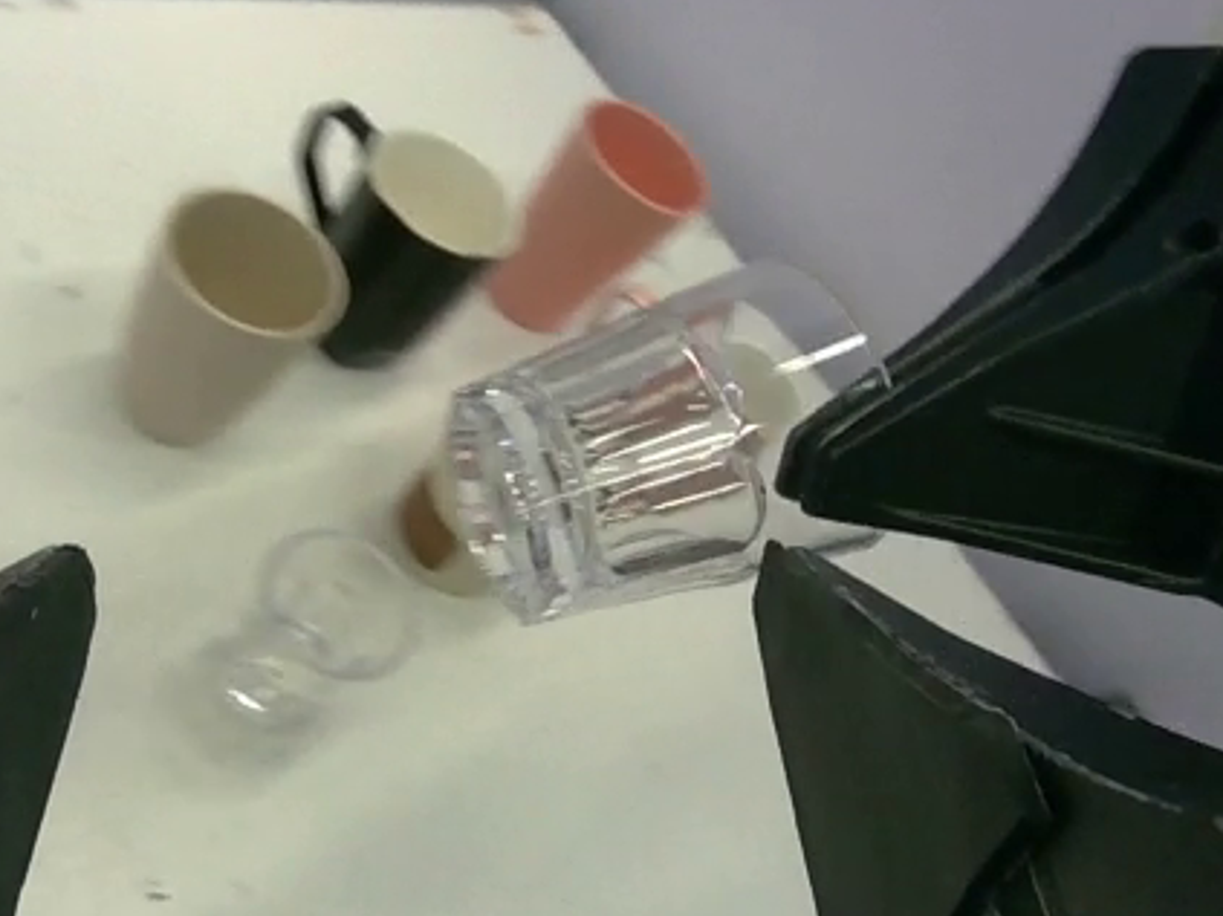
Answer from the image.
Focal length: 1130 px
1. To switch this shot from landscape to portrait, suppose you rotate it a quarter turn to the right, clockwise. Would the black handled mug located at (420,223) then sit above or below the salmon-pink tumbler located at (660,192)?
Above
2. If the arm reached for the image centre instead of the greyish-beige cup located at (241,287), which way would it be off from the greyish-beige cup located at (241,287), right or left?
Right
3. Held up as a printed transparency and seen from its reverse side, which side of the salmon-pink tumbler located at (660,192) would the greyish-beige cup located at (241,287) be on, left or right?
Right
